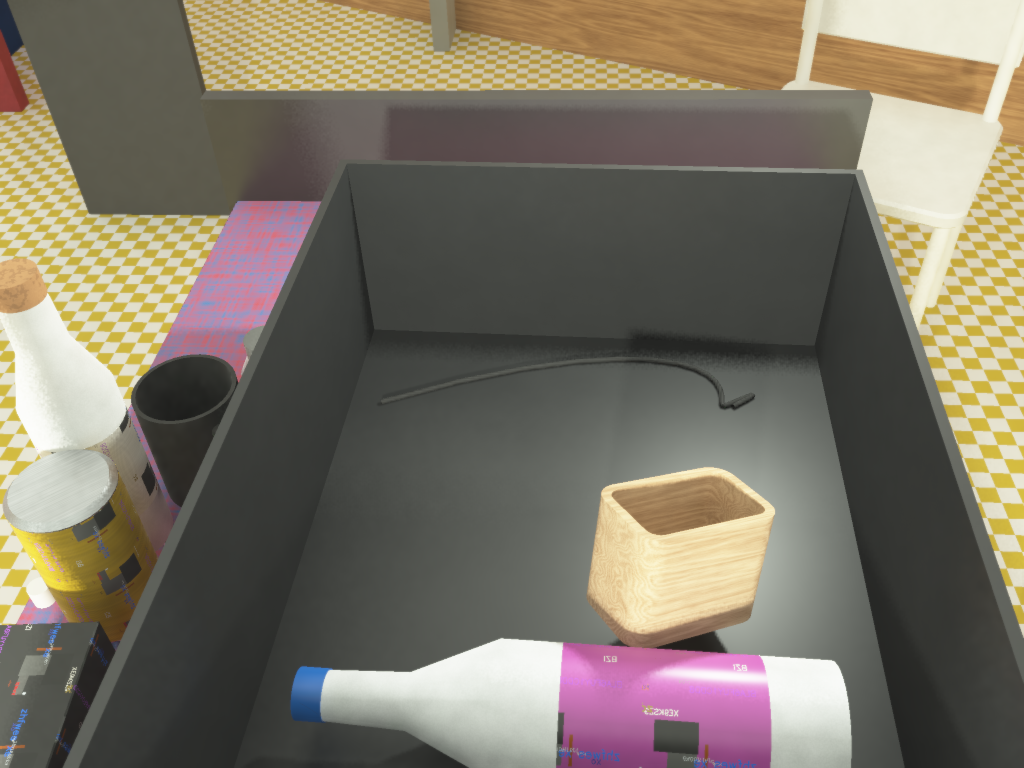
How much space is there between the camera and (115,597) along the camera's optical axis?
599 mm

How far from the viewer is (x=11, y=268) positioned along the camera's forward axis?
0.545 m

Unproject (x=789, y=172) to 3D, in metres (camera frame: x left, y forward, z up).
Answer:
(-0.208, 0.715, 0.159)

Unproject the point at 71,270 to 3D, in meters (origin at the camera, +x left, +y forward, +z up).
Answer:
(1.115, 2.411, 0.287)

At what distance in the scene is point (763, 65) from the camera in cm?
296.7

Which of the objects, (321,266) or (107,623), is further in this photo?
(321,266)

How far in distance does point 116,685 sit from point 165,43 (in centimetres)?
216.8

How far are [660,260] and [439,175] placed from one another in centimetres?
19.2

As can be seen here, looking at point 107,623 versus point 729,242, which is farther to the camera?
point 729,242

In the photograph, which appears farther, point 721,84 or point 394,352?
point 721,84

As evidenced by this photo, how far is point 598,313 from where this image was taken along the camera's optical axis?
0.822 m

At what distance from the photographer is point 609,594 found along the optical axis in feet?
1.837

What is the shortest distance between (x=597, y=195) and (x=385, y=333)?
0.234 meters

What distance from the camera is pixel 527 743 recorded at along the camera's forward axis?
501 mm

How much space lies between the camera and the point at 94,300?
2313mm

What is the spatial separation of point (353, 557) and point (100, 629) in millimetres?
174

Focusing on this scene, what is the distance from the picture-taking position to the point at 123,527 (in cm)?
58.2
